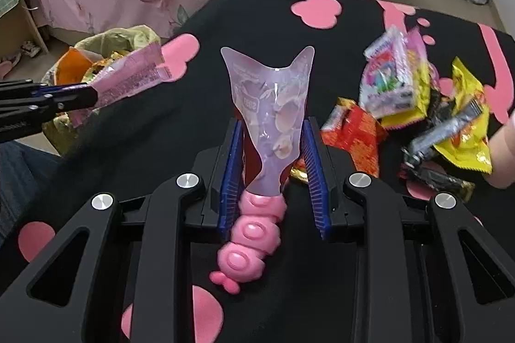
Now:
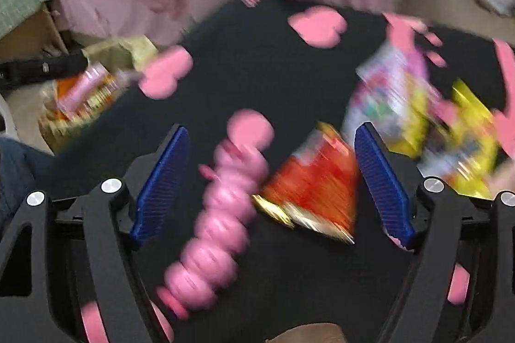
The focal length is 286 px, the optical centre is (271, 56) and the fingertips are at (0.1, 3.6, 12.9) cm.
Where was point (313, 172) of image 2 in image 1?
[342, 141]
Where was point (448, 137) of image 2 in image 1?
[451, 106]
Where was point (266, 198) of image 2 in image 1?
[299, 168]
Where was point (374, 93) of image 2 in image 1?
[383, 69]
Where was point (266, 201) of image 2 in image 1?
[300, 171]
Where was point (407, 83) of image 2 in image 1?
[412, 59]
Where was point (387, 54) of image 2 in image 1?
[391, 34]
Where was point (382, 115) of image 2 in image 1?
[392, 89]
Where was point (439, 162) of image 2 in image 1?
[446, 126]
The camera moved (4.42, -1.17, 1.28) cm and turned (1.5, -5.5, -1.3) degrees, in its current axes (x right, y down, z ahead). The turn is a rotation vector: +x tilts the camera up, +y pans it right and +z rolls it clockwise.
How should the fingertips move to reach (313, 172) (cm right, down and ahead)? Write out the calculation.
Same point in image 1: (342, 141)
Lens distortion: small
Without the rotation = (342, 141) rotated by (-1.5, 5.5, 1.3) degrees = (371, 154)
Disparity in x = 371 - 313 = 58 px
Pixels from centre = 371 - 271 = 100 px
Depth = (focal length * move right - pixels from centre * move ahead) / disparity = (286 * 4.42 - 100 * 1.28) / 58 = (1264.12 - 128) / 58 = 1136.12 / 58 = 19.6 cm
Right of the camera: about 3.1 cm
Down from the camera: about 8.5 cm
From the fingertips = (right, down, depth) - fingertips = (3.1, 8.5, 19.6) - (0.1, 3.6, 12.9) = (3.0, 4.9, 6.7) cm
Between the fingers? no
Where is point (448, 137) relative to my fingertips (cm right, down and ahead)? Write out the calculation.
Same point in image 1: (451, 106)
Lens distortion: too large to triangulate
Estimated depth: about 19.1 cm
Right of the camera: about 14.3 cm
Down from the camera: about 6.5 cm
From the fingertips = (right, down, depth) - fingertips = (14.3, 6.5, 19.1) - (0.1, 3.6, 12.9) = (14.2, 2.9, 6.2) cm
Between the fingers? no
